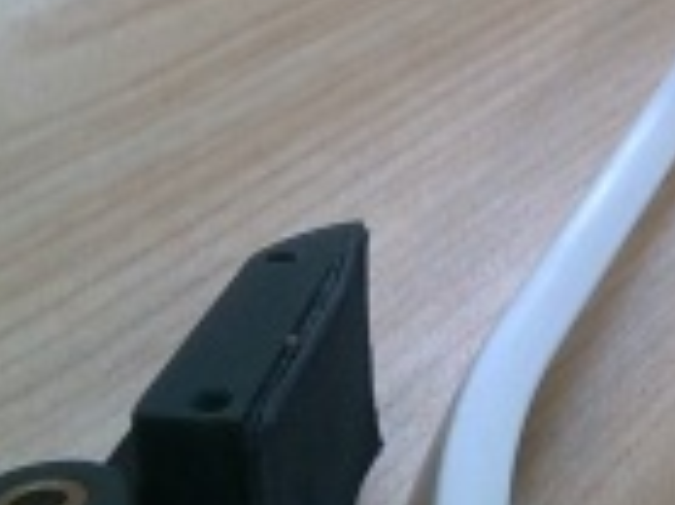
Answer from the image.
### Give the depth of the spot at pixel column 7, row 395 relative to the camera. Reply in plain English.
Depth: 12.3 centimeters.

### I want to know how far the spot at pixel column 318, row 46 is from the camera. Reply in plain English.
The depth is 15.2 centimeters.

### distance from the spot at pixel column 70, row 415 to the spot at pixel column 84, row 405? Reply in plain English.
roughly 0.2 centimeters

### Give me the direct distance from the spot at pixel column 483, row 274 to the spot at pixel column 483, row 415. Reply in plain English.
Close to 4.3 centimeters.

